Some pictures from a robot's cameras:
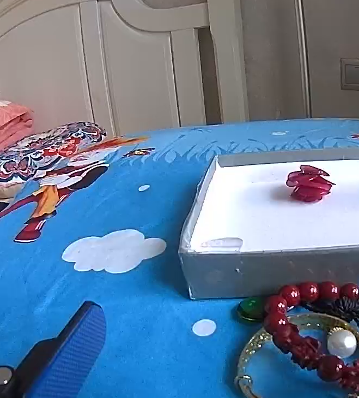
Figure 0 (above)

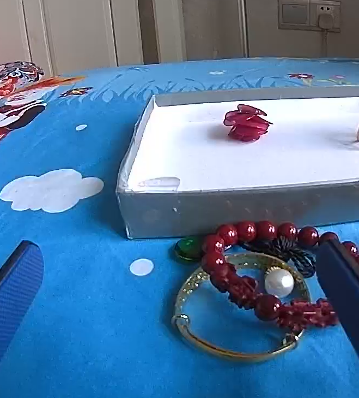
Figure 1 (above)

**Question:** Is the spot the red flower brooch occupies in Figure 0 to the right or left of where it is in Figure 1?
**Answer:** Right

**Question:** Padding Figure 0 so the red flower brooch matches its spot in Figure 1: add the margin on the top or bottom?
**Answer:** Bottom

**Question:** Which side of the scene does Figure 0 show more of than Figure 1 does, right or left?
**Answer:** Left

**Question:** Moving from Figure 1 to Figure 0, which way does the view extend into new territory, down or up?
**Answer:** Up

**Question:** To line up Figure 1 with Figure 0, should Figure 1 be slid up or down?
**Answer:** Down

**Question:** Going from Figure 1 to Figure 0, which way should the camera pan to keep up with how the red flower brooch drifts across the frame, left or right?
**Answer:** Right

